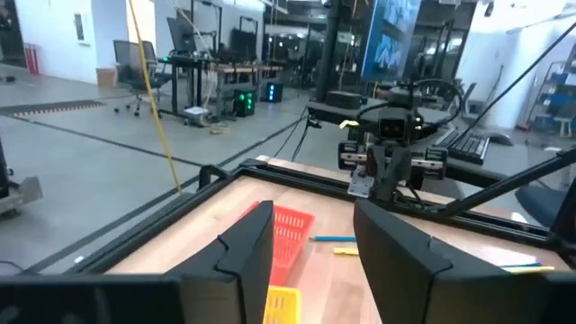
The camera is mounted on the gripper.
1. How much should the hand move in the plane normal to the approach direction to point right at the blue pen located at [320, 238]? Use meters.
In the gripper's frame, pointing the fingers straight at the blue pen located at [320, 238] calls for a shift of 0.045 meters to the right and 0.259 meters down.
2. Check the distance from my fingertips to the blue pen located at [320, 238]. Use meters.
Distance from the fingertips to the blue pen located at [320, 238]: 0.450 meters.
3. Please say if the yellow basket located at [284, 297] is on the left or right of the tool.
With the gripper as reference, the yellow basket located at [284, 297] sits to the left.
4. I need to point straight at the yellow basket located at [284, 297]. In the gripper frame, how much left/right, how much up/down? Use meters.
Aligning the claw with the yellow basket located at [284, 297] in the gripper's own frame takes 0.017 meters to the left and 0.211 meters down.
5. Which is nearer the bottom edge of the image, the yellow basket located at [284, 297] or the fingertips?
The yellow basket located at [284, 297] is nearer the bottom of the image than the fingertips.
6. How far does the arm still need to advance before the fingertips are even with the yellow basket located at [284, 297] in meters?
Moving straight along its axis, the tool tip reaches the level of the yellow basket located at [284, 297] after 0.173 meters.
